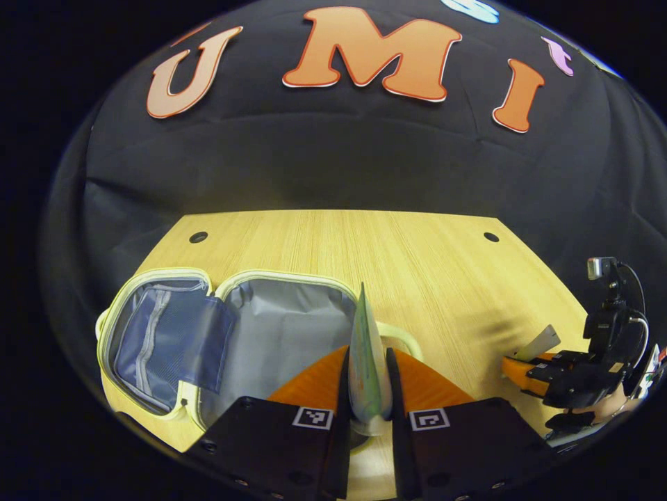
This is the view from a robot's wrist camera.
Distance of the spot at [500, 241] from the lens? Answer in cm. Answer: 53.5 centimeters
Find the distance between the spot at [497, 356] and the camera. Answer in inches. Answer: 10.2 inches
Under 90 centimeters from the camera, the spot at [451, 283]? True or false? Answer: True
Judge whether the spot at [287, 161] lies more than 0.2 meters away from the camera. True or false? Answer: True
